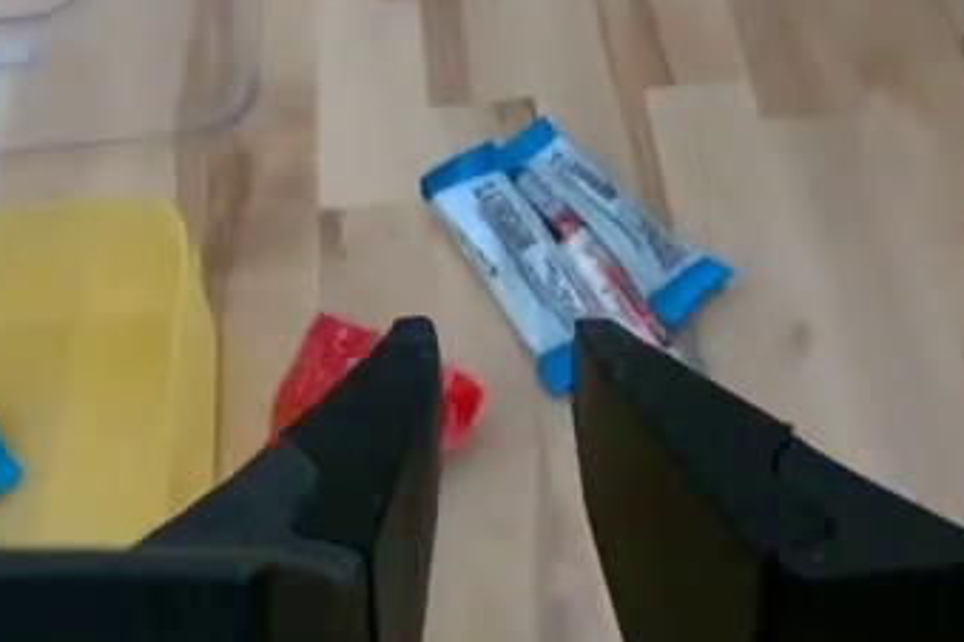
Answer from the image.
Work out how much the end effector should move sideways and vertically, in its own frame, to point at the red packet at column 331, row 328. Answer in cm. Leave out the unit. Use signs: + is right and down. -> (-4.3, 9.7)
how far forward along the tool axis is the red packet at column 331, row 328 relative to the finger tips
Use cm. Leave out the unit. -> 18.8
